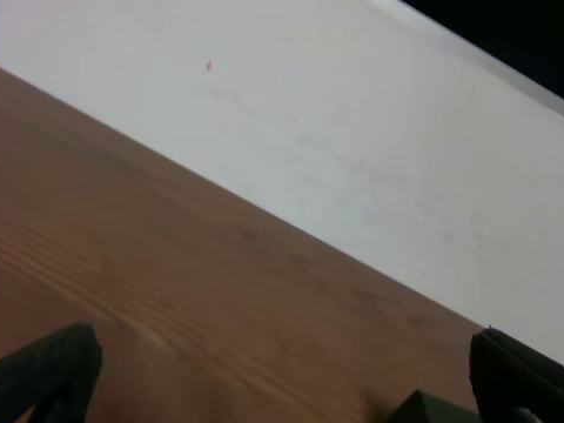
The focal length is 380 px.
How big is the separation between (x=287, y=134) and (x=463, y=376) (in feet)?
1.425

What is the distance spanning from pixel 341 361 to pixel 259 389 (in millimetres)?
122

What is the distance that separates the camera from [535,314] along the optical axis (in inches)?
26.43

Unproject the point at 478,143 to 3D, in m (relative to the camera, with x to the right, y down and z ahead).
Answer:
(0.297, -0.102, 0.569)

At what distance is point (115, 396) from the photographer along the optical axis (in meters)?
0.282

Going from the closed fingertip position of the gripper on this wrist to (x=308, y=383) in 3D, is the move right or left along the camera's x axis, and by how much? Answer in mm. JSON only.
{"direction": "right", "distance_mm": 26}

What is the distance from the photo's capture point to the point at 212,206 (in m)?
0.581

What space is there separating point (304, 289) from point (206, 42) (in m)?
0.384

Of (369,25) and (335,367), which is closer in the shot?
(335,367)

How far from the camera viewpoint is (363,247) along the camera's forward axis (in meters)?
0.661

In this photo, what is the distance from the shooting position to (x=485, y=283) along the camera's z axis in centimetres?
65.9

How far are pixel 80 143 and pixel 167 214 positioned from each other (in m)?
0.176

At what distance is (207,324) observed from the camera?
38.3cm

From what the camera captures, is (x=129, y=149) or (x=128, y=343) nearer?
(x=128, y=343)

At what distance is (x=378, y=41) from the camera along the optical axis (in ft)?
1.748

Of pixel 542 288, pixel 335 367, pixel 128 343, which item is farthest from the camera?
pixel 542 288

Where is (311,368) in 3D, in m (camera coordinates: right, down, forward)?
(0.032, 0.165, 0.401)

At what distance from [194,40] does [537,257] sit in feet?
2.136

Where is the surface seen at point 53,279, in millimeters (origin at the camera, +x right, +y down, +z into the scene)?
(-204, 60, 341)

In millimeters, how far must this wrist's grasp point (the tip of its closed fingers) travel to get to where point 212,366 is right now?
278

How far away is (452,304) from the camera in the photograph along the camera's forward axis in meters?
0.685

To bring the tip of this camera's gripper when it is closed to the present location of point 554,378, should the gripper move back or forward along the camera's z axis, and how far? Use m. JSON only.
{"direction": "back", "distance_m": 0.027}

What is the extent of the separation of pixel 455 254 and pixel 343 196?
217mm

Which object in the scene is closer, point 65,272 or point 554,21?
point 65,272

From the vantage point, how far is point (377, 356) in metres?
0.469

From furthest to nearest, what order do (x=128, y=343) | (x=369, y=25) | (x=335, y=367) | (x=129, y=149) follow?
(x=129, y=149) > (x=369, y=25) > (x=335, y=367) > (x=128, y=343)

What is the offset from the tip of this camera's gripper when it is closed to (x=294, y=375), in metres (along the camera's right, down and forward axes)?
(0.012, 0.130, 0.286)
